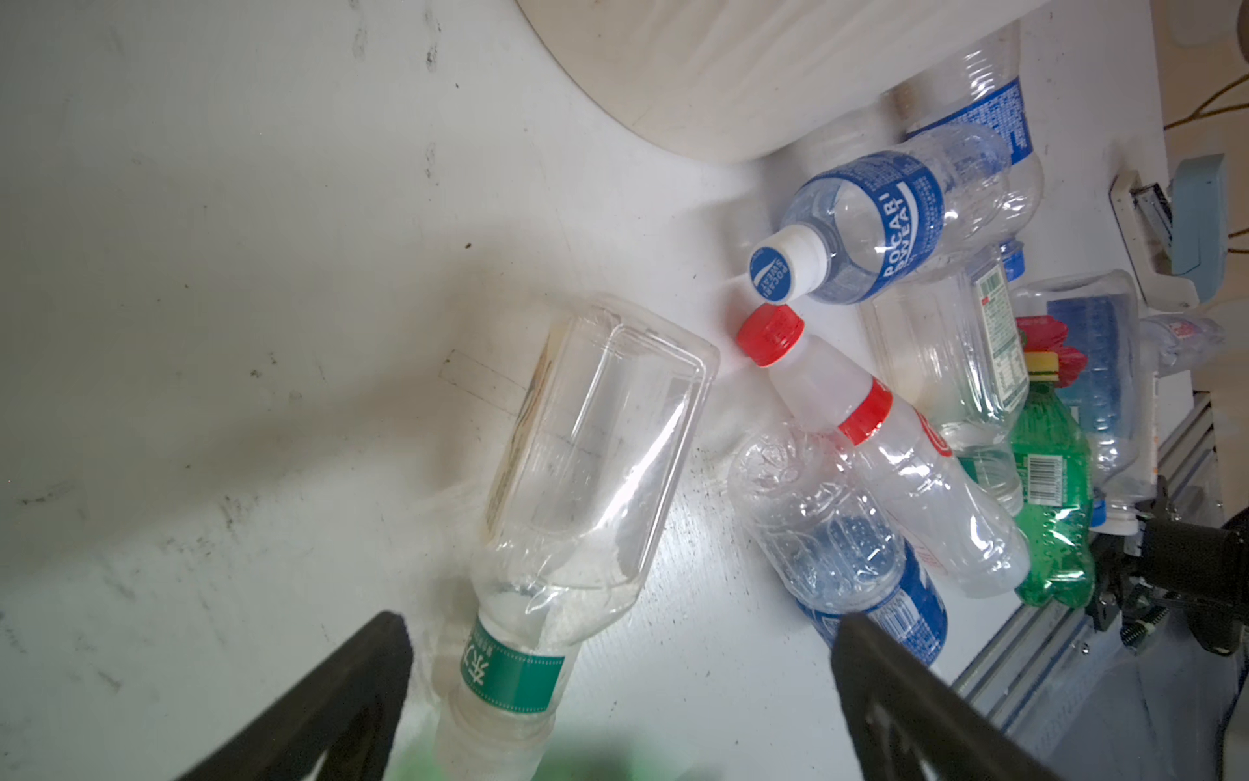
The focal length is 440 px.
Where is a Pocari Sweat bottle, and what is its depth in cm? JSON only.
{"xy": [847, 567], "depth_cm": 19.2}
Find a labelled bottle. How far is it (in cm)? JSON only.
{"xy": [904, 204], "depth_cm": 19.6}
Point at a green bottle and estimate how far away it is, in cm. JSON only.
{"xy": [1047, 437], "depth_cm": 28.8}
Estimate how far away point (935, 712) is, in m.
0.066
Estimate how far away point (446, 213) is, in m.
0.171
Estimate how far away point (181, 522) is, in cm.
13.9
